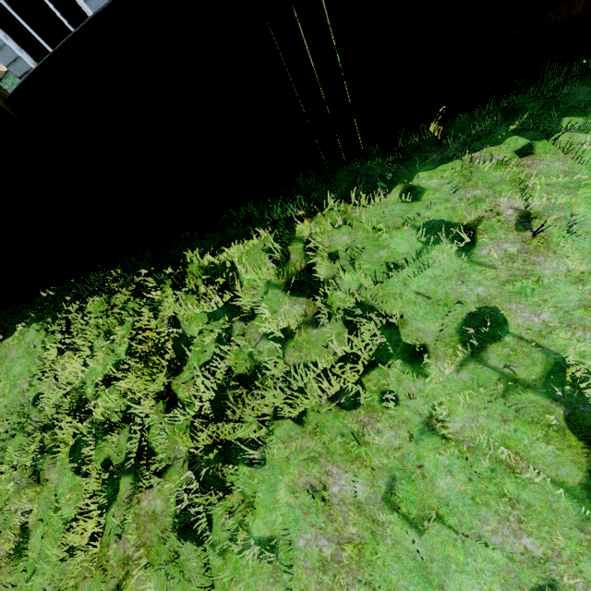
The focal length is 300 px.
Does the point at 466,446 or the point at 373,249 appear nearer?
the point at 466,446

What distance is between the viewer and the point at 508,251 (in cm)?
229

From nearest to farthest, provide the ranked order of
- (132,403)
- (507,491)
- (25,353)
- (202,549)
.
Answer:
1. (507,491)
2. (202,549)
3. (132,403)
4. (25,353)

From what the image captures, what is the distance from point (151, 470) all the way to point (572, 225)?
159 inches

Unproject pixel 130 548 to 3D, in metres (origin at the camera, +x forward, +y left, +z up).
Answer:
(2.53, 1.41, -2.17)

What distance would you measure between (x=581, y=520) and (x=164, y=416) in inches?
124

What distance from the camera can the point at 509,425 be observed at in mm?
1859

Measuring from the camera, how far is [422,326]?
232 centimetres

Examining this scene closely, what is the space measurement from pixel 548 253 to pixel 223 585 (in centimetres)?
339

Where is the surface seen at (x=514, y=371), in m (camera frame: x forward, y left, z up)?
(1.88, -1.40, -0.49)

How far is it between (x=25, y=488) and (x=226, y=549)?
109 inches

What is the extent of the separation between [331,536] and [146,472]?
5.50 ft

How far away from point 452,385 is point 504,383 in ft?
1.01

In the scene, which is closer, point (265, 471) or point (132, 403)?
point (265, 471)

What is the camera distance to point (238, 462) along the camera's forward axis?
97.0 inches

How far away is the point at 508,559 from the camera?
163 centimetres

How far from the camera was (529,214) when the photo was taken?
7.68ft

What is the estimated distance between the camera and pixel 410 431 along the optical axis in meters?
2.06

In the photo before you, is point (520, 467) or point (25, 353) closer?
point (520, 467)

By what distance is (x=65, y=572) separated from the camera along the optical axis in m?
2.58

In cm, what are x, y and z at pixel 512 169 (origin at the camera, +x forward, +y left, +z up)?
(255, -187, 109)

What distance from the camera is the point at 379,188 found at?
3.05 m

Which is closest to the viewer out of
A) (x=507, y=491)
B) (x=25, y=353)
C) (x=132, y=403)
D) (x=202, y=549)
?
(x=507, y=491)
